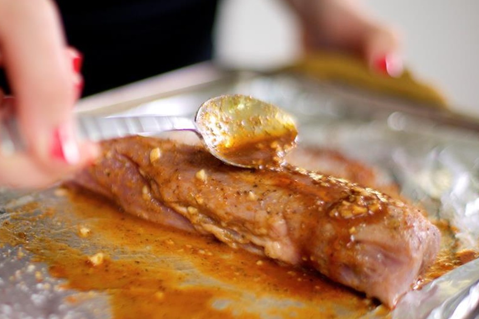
Operator: If I'm looking through this camera, how far away is the metal spoon at pixel (213, 123)?
[a] 83.2 centimetres
[b] 149.6 centimetres
[c] 46.3 centimetres
[d] 269.0 centimetres
Robot: c
